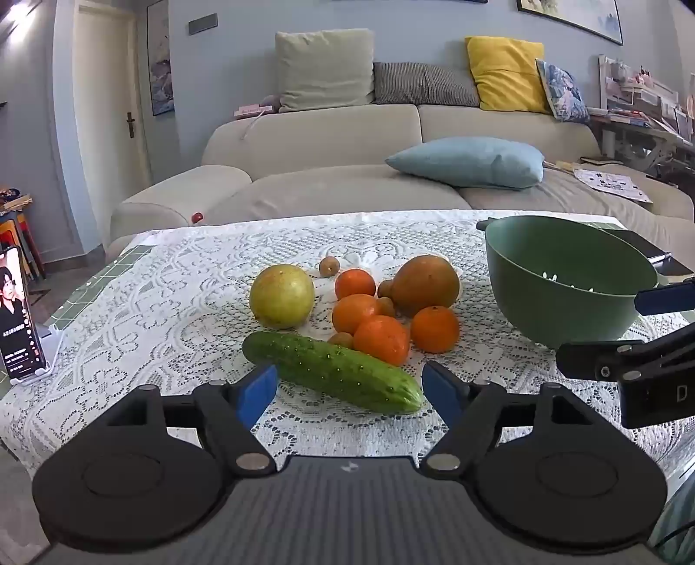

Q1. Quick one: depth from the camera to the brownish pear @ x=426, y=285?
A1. 30.0 centimeters

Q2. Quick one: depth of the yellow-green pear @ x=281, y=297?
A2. 30.1 centimeters

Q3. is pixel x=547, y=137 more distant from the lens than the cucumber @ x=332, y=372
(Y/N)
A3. Y

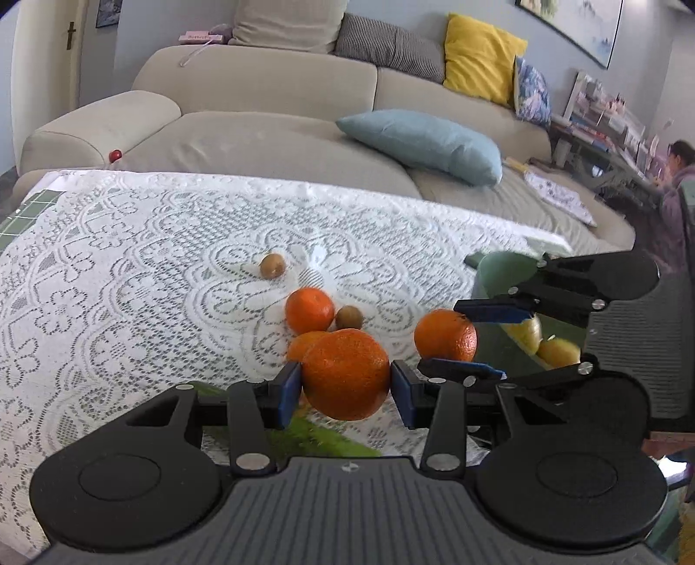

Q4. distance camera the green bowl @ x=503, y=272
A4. 33.3 centimeters

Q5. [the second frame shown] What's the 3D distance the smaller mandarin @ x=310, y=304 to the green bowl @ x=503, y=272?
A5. 21.6 centimeters

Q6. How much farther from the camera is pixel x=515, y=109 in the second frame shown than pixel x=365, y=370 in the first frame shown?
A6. 101.5 centimeters

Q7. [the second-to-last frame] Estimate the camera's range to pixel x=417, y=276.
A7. 30.4 centimeters

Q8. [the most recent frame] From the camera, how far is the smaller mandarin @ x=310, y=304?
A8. 27.0 centimeters

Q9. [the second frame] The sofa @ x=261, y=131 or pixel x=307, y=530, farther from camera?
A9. the sofa @ x=261, y=131

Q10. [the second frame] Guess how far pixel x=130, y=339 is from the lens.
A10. 23.3 centimeters

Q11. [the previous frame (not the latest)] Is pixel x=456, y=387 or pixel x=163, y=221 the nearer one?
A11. pixel x=456, y=387

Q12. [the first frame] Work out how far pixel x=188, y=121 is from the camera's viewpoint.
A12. 141.1 centimeters

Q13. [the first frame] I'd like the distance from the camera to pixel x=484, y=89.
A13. 119.1 centimeters

